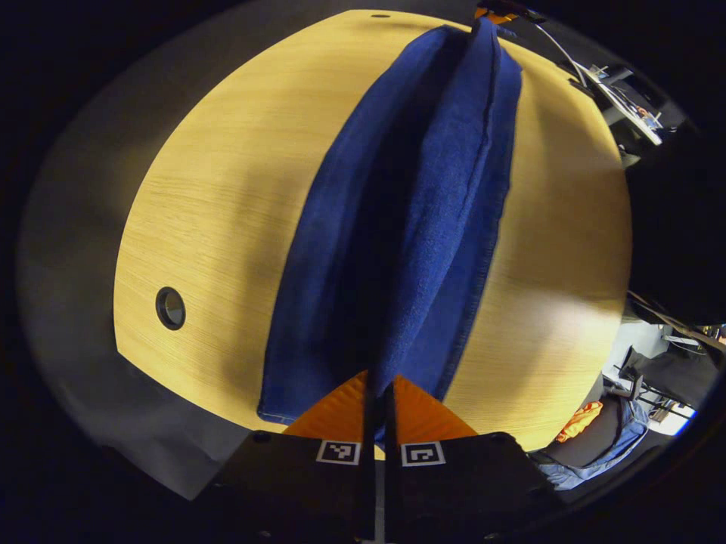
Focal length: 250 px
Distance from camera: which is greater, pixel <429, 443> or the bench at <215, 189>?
The bench at <215, 189> is deeper.
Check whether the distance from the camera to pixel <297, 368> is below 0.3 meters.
Yep.
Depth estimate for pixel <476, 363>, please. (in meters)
I'd estimate 0.16 meters.
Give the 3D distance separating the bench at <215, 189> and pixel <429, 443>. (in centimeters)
Approximately 23 centimeters.
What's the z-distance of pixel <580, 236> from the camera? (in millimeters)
Maybe 152 millimeters.
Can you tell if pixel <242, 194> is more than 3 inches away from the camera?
Yep.
